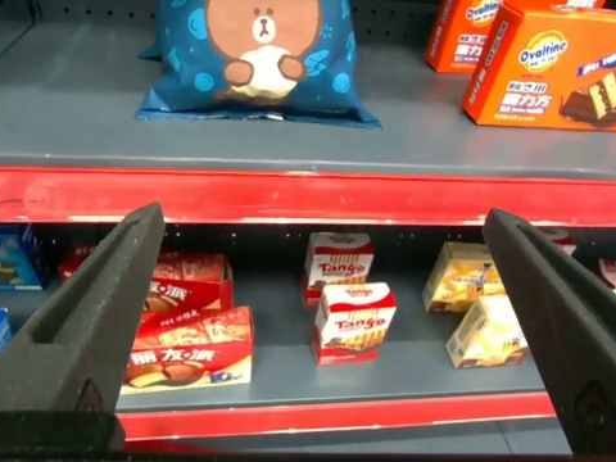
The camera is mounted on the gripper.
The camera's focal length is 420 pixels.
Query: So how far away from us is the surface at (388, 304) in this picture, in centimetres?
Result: 62.3 cm
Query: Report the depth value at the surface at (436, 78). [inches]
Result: 20.2 in
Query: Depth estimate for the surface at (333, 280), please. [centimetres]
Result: 72.5 cm
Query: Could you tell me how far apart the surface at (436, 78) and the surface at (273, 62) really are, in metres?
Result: 0.256 m
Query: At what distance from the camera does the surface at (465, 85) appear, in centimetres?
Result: 50.9 cm
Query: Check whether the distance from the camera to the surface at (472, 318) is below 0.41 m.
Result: no
